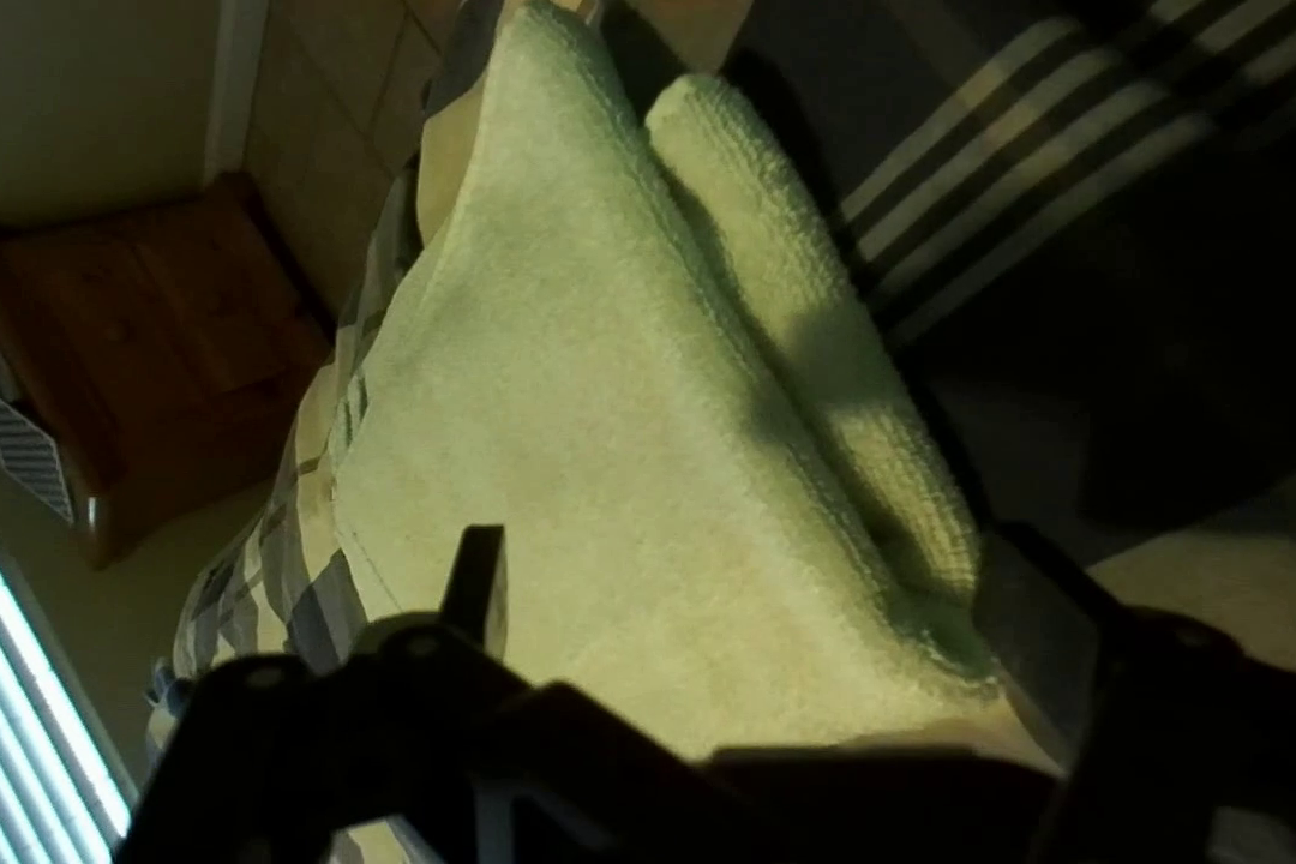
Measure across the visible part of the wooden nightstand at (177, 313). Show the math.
Actual size ≈ 65.7 cm
Edges: (19, 390), (279, 264)
Size in the image = √((279 - 19)² + (390 - 264)²) = 289 px
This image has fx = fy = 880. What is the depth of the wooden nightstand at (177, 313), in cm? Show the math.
Distance from the camera = focal length · actual size / size in the image = 880 · 65.7 / 289 = 200.1 cm
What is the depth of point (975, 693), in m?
0.188
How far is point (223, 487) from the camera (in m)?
2.231
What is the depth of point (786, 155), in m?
0.224
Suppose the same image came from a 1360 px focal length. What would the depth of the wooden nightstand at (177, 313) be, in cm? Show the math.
Distance from the camera = focal length · actual size / size in the image = 1360 · 65.7 / 289 = 309.2 cm
